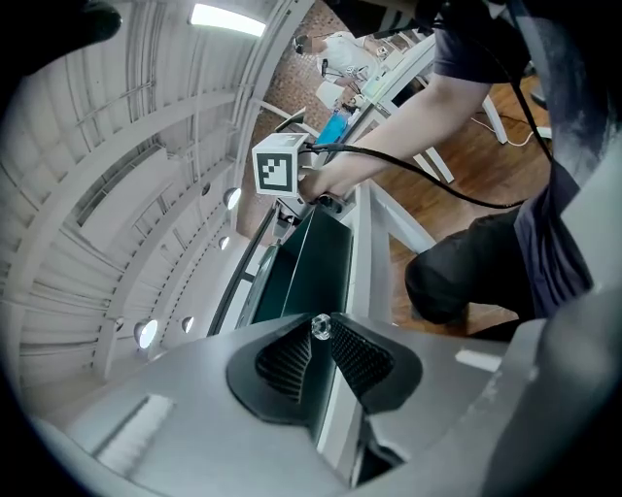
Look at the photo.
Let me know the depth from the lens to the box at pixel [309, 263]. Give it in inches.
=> 6.4 inches.
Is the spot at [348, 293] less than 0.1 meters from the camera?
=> Nope.
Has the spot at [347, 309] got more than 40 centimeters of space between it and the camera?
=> Nope.
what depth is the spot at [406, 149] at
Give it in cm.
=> 15.3 centimeters.
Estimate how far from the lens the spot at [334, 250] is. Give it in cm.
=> 18.4 centimeters.
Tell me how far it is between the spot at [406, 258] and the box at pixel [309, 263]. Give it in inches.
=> 41.6 inches.
